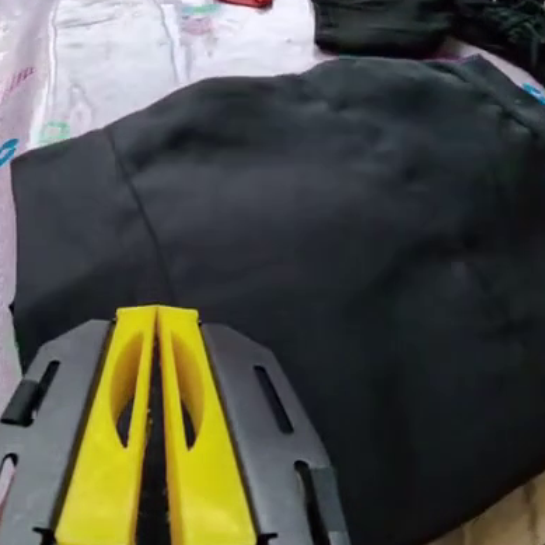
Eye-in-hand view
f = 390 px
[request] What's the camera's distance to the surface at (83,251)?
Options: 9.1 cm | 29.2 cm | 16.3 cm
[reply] 29.2 cm
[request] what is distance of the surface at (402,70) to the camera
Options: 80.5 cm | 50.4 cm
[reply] 50.4 cm
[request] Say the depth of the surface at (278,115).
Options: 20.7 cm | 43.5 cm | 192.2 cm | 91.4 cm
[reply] 43.5 cm
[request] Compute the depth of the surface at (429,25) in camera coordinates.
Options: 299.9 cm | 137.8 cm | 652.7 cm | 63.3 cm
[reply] 63.3 cm
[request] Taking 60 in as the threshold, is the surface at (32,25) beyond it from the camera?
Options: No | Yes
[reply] No
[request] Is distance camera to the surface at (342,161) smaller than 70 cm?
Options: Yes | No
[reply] Yes
